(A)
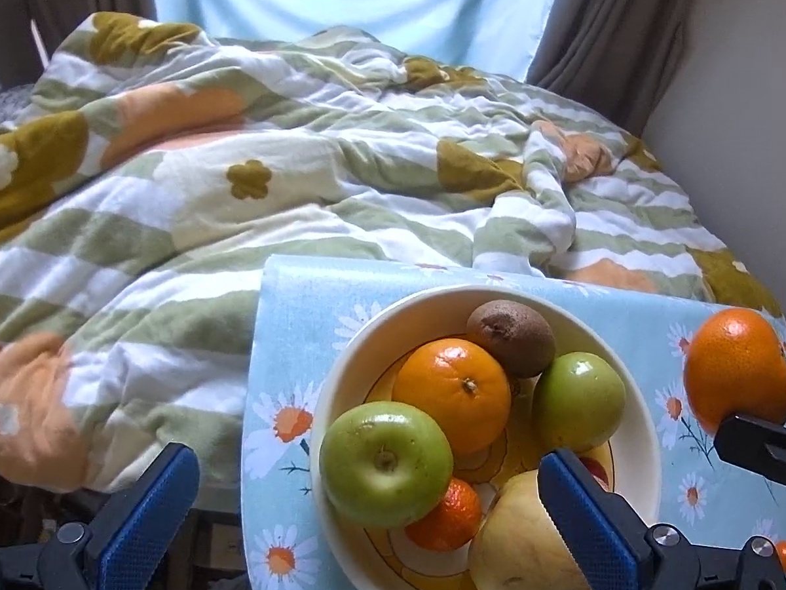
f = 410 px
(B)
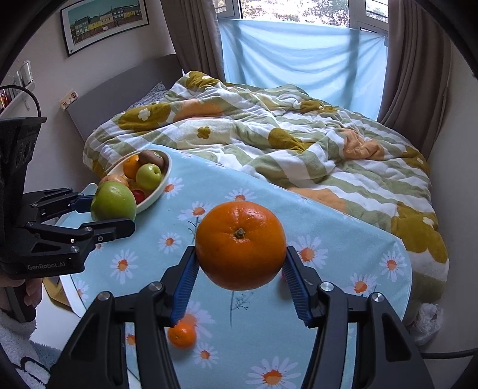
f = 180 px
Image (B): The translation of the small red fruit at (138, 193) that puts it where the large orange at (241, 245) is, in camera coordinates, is 202 mm right, 43 mm down and 229 mm back.
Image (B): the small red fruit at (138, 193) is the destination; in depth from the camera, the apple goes farther
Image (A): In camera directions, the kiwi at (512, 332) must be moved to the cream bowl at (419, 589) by 46 mm left, 121 mm down and 24 mm back.
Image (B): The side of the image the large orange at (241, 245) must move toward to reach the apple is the left.
